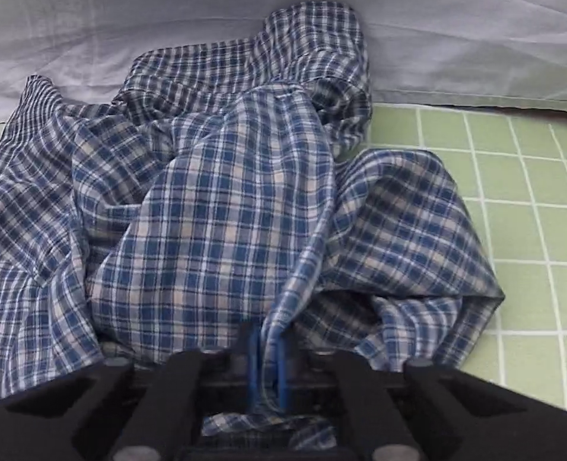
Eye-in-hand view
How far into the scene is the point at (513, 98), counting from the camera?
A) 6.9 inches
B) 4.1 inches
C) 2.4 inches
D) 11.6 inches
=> D) 11.6 inches
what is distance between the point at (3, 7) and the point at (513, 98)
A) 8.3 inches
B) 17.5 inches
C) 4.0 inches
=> B) 17.5 inches
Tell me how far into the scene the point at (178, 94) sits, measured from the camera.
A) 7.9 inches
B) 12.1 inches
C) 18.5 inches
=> B) 12.1 inches
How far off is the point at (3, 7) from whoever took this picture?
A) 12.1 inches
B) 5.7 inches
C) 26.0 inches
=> A) 12.1 inches
